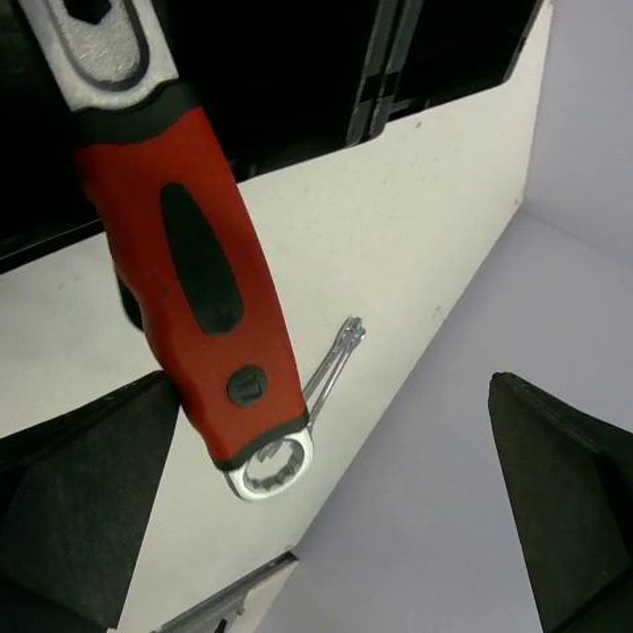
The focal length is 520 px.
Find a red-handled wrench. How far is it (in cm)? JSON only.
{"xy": [160, 185], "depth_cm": 11.2}
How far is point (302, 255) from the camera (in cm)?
33.0
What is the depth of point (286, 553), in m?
0.865
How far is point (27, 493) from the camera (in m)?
0.080
